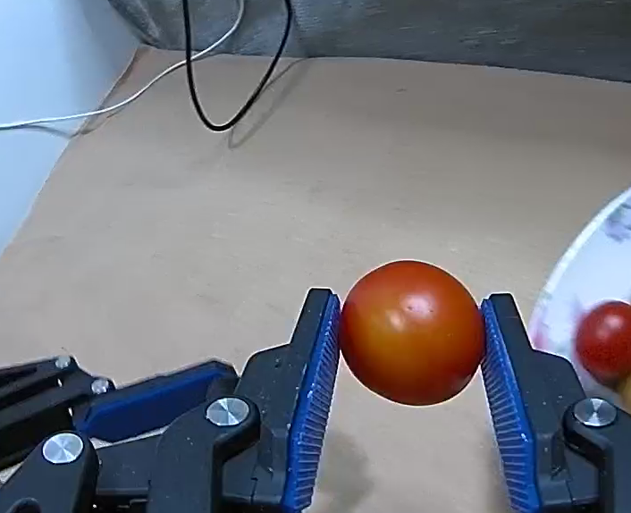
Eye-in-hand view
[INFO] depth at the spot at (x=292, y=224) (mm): 298
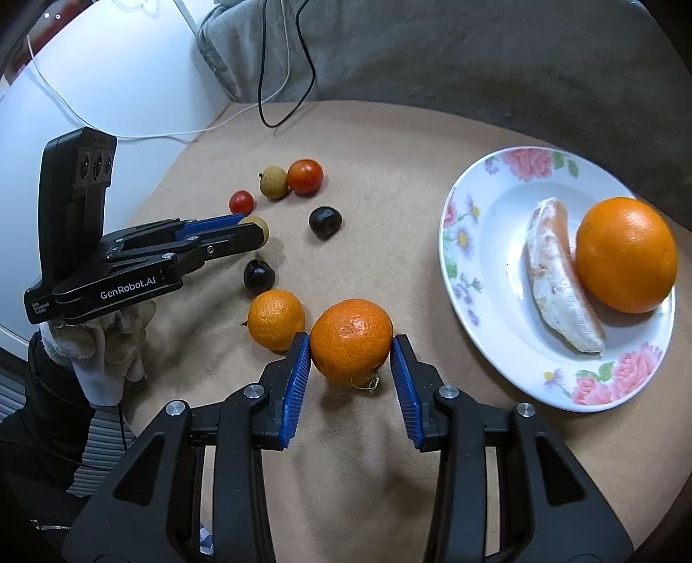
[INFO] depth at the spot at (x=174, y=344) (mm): 189
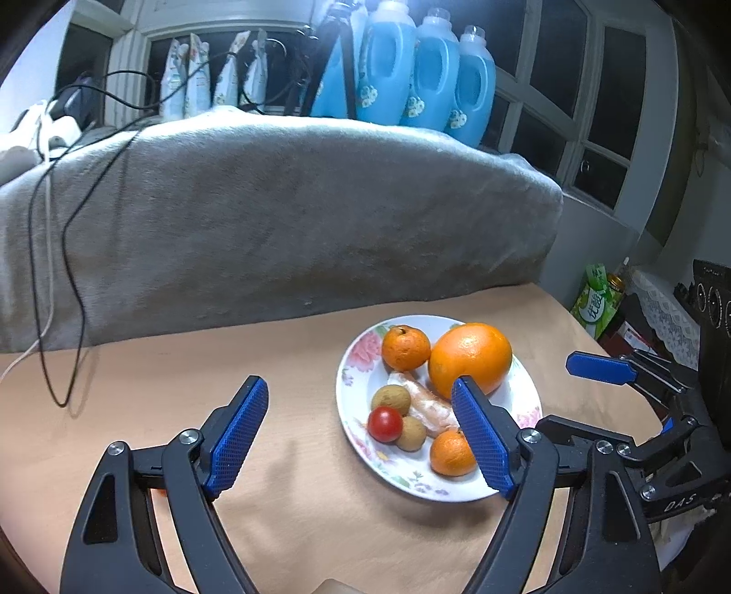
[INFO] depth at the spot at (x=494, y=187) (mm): 270
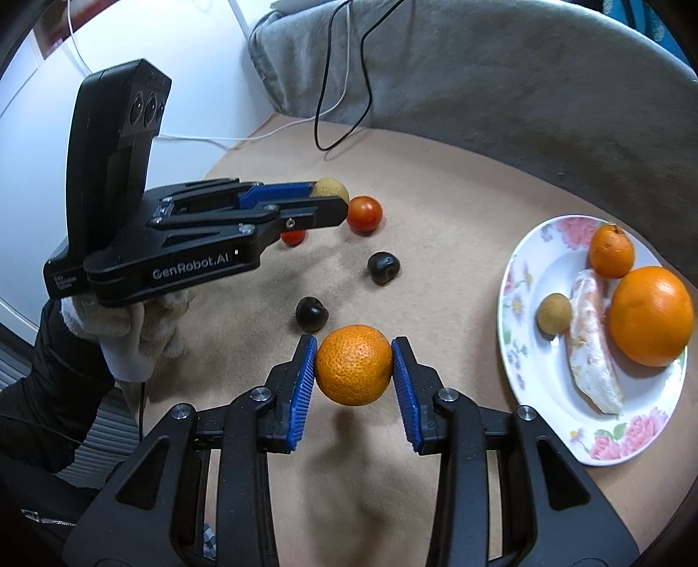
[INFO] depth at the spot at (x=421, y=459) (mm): 127
